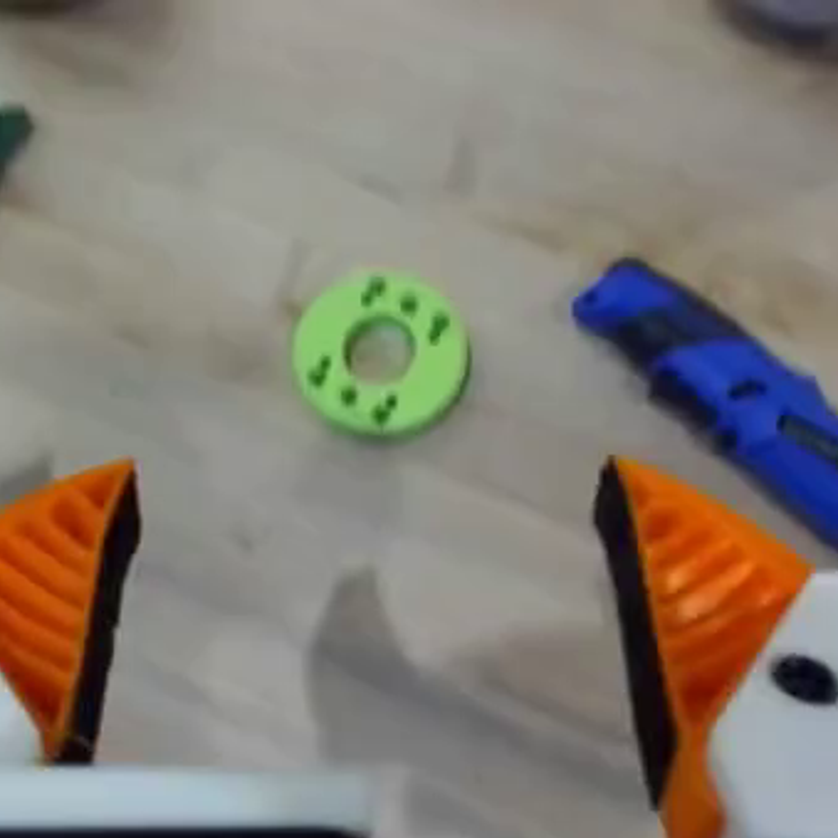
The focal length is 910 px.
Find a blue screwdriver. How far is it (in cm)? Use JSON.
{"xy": [762, 421], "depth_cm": 40.9}
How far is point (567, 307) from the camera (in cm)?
47.6
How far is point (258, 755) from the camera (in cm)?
44.2
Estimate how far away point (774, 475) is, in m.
0.412
